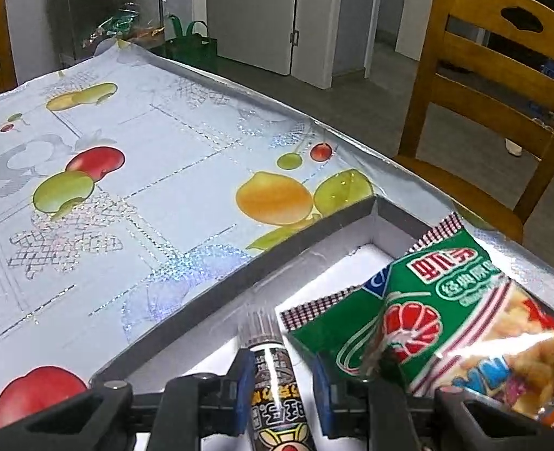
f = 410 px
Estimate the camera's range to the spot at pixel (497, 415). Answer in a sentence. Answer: It's roughly 7.3 cm from the lens.
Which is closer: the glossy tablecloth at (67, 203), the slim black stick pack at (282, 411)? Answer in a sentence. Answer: It looks like the slim black stick pack is nearer.
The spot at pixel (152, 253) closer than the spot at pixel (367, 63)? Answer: Yes.
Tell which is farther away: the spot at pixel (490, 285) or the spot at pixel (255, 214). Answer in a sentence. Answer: The spot at pixel (255, 214) is the more distant one.
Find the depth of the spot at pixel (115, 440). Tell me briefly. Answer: 7.2 cm from the camera.
